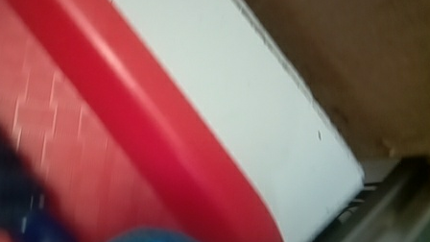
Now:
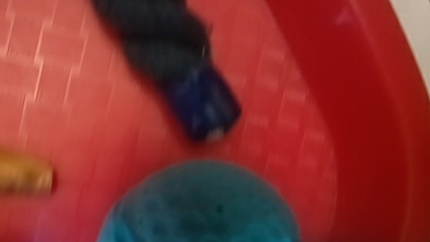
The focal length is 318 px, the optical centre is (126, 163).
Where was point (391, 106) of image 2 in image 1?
[221, 222]
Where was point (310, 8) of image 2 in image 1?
[140, 140]
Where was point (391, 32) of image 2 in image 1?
[210, 157]
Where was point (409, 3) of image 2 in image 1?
[269, 94]
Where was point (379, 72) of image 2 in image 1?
[204, 195]
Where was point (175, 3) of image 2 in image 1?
[6, 164]
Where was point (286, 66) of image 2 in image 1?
[136, 186]
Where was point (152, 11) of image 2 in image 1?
out of view
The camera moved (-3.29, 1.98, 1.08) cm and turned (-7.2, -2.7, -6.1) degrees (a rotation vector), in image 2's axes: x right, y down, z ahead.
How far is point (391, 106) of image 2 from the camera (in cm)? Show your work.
In image 1: (221, 222)
Lens distortion: too large to triangulate
Depth ≈ 6.5 cm
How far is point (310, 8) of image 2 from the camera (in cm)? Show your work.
In image 1: (140, 140)
Lens distortion: too large to triangulate
Depth ≈ 6.8 cm
